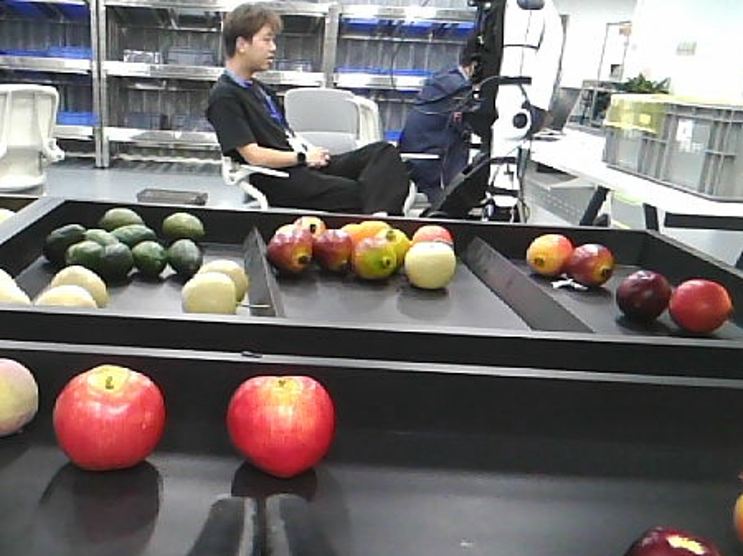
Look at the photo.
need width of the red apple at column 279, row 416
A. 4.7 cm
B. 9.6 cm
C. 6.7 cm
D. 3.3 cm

B

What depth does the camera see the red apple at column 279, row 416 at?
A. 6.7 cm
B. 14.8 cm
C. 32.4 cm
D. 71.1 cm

D

